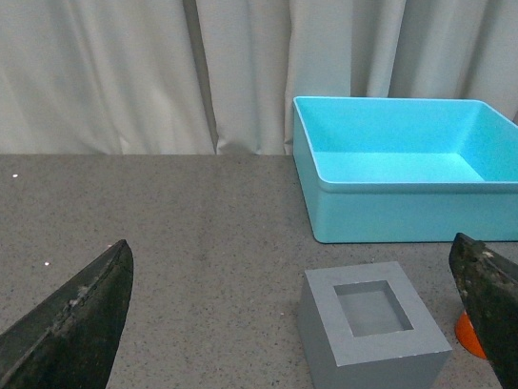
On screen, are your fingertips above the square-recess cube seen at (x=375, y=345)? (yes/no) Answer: Yes.
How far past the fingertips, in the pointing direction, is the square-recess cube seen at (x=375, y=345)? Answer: Close to 0.103 m.
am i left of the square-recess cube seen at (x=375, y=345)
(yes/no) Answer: yes
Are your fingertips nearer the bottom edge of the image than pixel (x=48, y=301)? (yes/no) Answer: No.
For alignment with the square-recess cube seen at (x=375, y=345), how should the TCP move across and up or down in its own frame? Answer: Move the gripper 0.083 m to the right and 0.181 m down.
